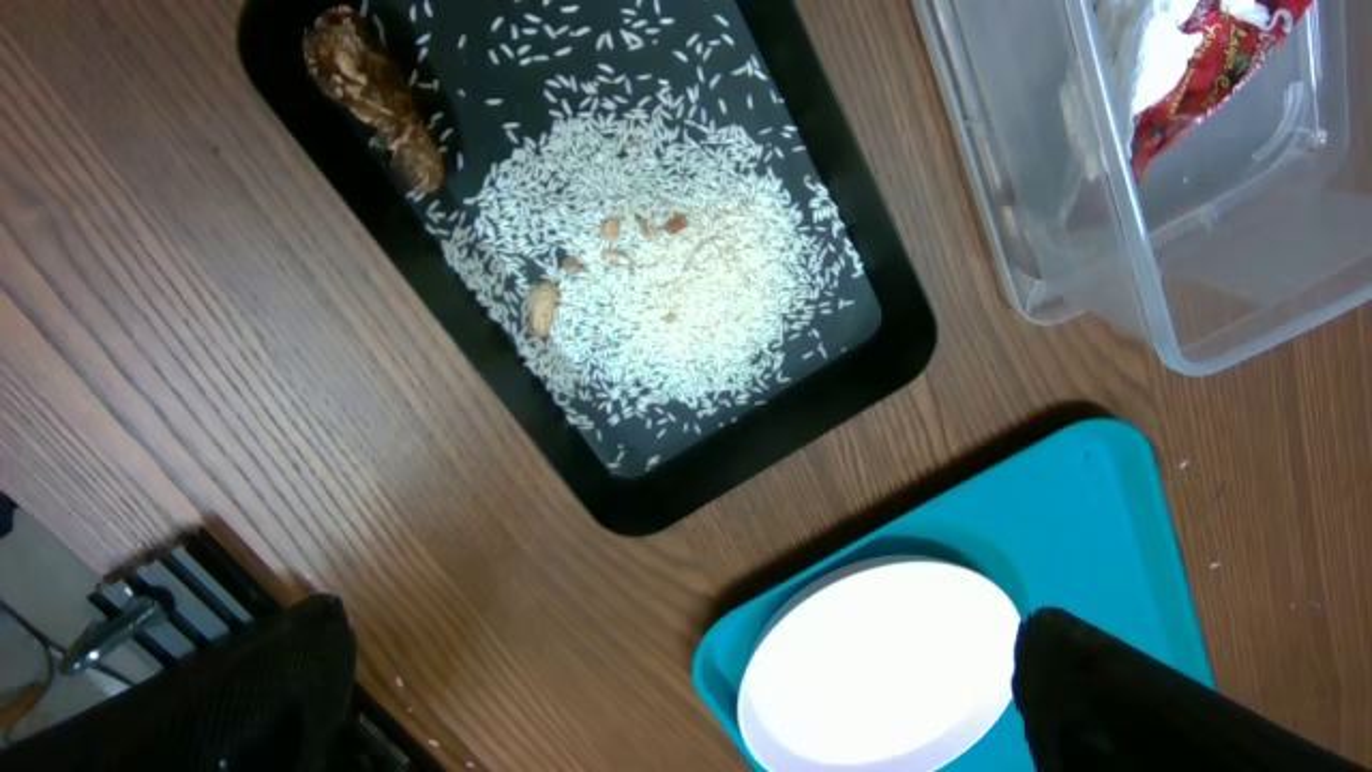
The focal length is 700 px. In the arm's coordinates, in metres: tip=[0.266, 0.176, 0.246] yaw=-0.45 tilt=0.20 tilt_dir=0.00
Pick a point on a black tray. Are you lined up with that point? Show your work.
Black tray: at (639, 505)
Going straight down, the gripper lands at: (594, 269)
Gap right in the picture: about 0.019 m
Gap up in the picture: about -0.122 m
Picture right, in the arm's axes = (cos(yaw), sin(yaw)) = (cos(-0.45), sin(-0.45)) = (0.900, -0.435)
Picture up, in the arm's axes = (-sin(yaw), cos(yaw)) = (0.435, 0.900)
Move = gap right * picture right + gap up * picture up = 0.019 * (0.900, -0.435) + (-0.122) * (0.435, 0.900) = (-0.036, -0.118) m
New position = tip + move = (0.266, 0.176) + (-0.036, -0.118) = (0.230, 0.058) m
Length of the move = sqrt((-0.036)^2 + (-0.118)^2) = 0.123 m
Lined up (within 0.02 m)? 0.123 >= 0.02, so no
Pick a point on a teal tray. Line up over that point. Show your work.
Teal tray: at (1055, 522)
Going straight down, the gripper lands at: (594, 269)
Gap right in the picture: about 0.279 m
Gap up in the picture: about -0.165 m
Picture right, in the arm's axes = (cos(yaw), sin(yaw)) = (cos(-0.45), sin(-0.45)) = (0.900, -0.435)
Picture up, in the arm's axes = (-sin(yaw), cos(yaw)) = (0.435, 0.900)
Move = gap right * picture right + gap up * picture up = 0.279 * (0.900, -0.435) + (-0.165) * (0.435, 0.900) = (0.179, -0.270) m
New position = tip + move = (0.266, 0.176) + (0.179, -0.270) = (0.445, -0.094) m
Length of the move = sqrt(0.179^2 + (-0.270)^2) = 0.324 m
Lined up before the move (within 0.02 m)? 0.324 >= 0.02, so no
